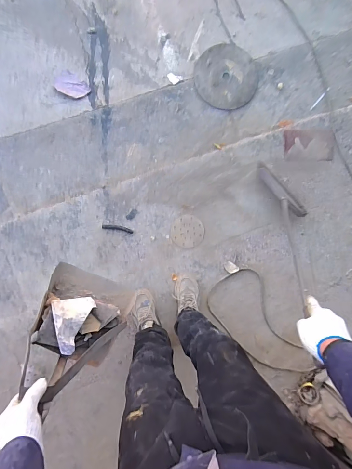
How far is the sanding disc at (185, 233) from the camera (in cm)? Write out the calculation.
Edges: (170, 231), (204, 231)
True size ≈ 14.8 cm
Size in the image = 204 − 170 = 34 px
Focal length ≈ 290 px
Distance from the camera = focal length × true size ÷ size in the image = 290 × 14.8 ÷ 34 = 126.2 cm
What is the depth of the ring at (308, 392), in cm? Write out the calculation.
Edges: (302, 384), (316, 404)
True size ≈ 10.8 cm
Size in the image = √((316 − 302)² + (404 − 384)²) = 24 px
Distance from the camera = focal length × true size ÷ size in the image = 290 × 10.8 ÷ 24 = 130.5 cm
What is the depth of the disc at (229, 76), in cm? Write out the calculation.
Edges: (227, 43), (227, 110)
True size ≈ 29.1 cm
Size in the image = 110 − 43 = 67 px
Distance from the camera = focal length × true size ÷ size in the image = 290 × 29.1 ÷ 67 = 126.0 cm
